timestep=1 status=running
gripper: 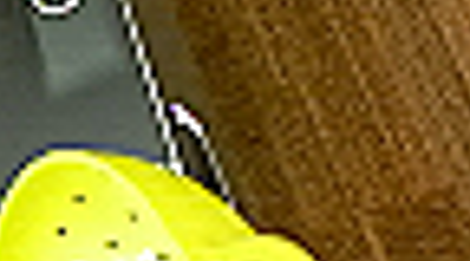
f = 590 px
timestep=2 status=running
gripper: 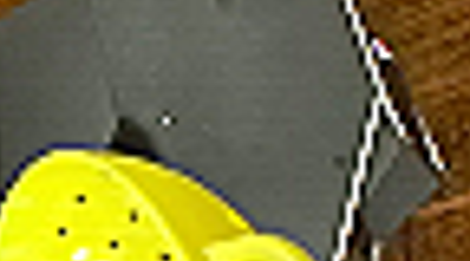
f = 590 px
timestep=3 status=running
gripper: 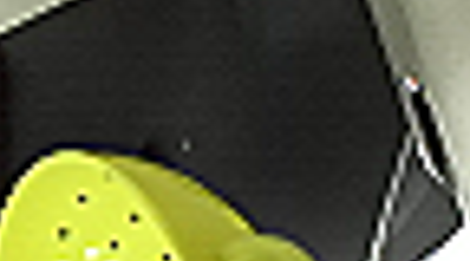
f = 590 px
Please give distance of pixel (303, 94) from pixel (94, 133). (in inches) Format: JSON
{"answer_in": 8.8}
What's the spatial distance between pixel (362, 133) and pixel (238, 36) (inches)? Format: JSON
{"answer_in": 5.3}
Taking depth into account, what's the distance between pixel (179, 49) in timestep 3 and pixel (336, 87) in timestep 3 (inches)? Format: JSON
{"answer_in": 5.7}
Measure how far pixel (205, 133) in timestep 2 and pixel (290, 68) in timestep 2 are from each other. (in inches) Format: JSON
{"answer_in": 3.5}
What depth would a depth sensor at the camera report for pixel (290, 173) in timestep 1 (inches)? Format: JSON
{"answer_in": 29.9}
